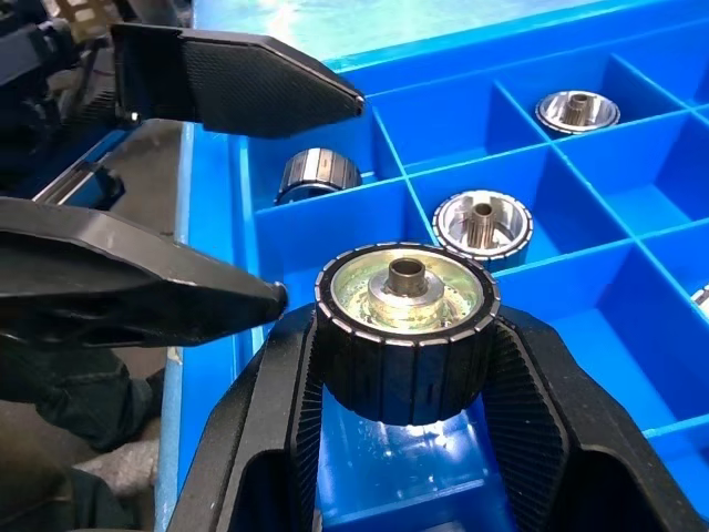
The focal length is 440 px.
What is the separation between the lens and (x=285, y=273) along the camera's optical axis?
7.04 inches

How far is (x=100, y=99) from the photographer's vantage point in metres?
0.115

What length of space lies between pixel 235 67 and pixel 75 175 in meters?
0.049

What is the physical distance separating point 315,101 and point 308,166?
62 millimetres

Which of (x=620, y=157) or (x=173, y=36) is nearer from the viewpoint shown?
(x=173, y=36)

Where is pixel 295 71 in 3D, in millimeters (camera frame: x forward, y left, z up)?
(113, 14, 51)

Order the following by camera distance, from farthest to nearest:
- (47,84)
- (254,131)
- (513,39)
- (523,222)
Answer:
(513,39)
(523,222)
(254,131)
(47,84)

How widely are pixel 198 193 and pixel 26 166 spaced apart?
0.056 metres

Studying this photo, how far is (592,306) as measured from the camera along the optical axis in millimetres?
157

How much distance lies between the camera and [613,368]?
14.6 cm

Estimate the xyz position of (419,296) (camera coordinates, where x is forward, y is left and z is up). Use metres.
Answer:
(0.082, -0.013, -0.006)

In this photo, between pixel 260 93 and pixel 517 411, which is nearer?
pixel 517 411

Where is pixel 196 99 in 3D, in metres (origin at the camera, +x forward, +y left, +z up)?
(0.123, 0.043, 0.047)

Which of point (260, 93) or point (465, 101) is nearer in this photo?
point (260, 93)

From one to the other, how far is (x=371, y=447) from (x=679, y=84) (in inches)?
8.87

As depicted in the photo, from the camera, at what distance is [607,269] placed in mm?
142

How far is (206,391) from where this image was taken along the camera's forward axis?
0.110 metres

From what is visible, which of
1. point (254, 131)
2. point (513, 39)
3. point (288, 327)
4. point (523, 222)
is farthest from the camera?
point (513, 39)

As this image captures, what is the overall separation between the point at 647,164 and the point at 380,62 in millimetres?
121

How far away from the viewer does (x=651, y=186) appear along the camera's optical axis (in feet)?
0.627

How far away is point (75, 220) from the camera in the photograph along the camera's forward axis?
67 millimetres

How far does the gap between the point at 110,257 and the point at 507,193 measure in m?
0.152

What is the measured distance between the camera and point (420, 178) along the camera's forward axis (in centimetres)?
16.4
